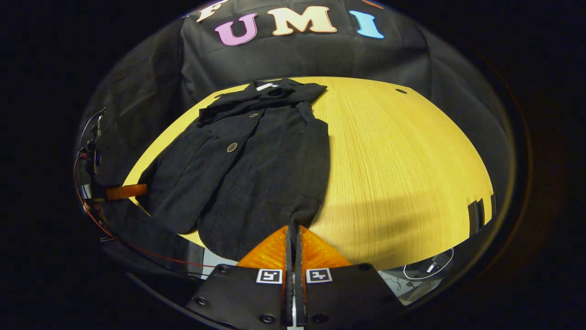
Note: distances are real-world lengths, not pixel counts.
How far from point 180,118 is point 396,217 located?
0.73 m

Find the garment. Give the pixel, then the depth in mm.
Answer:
[256,161], 209 mm

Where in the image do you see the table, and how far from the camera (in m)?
(402, 165), 0.176 m

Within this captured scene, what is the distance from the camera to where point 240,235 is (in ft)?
0.46

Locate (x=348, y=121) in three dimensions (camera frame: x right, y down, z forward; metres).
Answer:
(0.116, -0.130, 0.263)

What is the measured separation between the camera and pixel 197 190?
0.600 ft

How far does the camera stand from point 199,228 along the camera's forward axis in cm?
14.7

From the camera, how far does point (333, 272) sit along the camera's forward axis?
6.7cm

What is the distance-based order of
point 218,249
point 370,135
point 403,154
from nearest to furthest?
point 218,249
point 403,154
point 370,135

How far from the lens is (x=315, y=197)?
15.8 centimetres

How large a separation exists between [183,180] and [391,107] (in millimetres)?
504

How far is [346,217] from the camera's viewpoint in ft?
0.48

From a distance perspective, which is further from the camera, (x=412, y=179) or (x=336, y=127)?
(x=336, y=127)

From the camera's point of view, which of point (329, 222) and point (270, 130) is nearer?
point (329, 222)

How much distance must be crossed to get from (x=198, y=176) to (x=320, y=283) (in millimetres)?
220

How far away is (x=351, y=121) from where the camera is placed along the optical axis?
0.858 ft

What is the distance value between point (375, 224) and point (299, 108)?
276 mm

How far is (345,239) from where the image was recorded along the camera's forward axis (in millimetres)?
131

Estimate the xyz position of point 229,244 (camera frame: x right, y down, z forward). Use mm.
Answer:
(-63, 76, 135)
